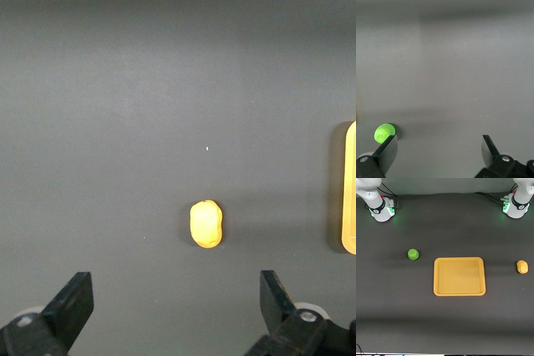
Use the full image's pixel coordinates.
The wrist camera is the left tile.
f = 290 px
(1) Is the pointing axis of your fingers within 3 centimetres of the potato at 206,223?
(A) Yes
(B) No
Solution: B
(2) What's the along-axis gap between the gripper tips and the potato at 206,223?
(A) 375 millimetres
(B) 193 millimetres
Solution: A
